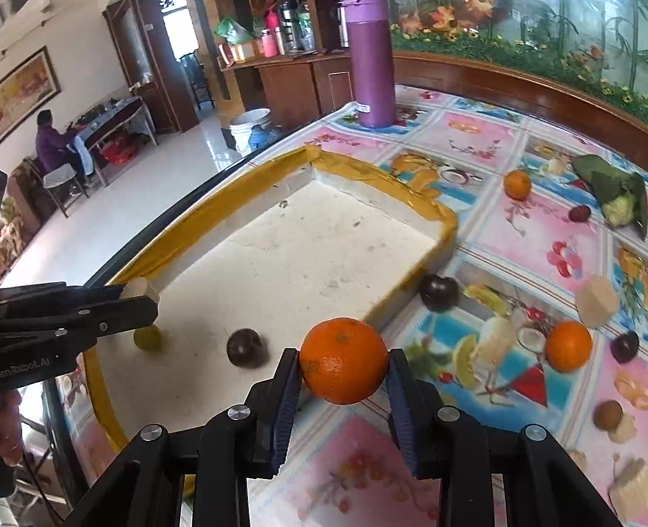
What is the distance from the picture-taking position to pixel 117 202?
90.04 inches

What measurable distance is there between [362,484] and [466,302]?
0.473ft

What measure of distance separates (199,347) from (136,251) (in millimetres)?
192

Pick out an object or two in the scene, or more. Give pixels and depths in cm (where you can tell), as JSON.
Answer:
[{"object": "orange", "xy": [345, 361], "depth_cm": 9.6}, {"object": "green fruit", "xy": [148, 339], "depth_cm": 21.1}, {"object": "brown fruit", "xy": [607, 414]}, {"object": "plum", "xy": [244, 347], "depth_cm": 18.4}, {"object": "purple bottle", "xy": [371, 60], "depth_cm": 34.9}]

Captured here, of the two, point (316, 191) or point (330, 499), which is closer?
point (330, 499)

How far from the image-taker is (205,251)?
0.281 meters

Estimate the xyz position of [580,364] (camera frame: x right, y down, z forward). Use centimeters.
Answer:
(16.4, 6.3, 13.0)

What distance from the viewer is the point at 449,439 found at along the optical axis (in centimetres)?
6.1

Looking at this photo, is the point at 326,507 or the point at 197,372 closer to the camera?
the point at 326,507

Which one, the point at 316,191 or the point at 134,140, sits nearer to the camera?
the point at 316,191

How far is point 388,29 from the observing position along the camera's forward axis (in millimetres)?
319

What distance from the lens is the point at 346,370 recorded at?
95mm

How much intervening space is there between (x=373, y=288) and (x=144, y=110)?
12.731ft

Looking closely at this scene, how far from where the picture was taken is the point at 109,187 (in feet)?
8.638

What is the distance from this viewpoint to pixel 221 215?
27.8cm

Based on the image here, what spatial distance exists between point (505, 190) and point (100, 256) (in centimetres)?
240.6

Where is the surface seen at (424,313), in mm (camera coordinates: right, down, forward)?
(72, 35, 201)

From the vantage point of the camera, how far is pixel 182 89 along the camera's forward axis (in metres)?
2.940
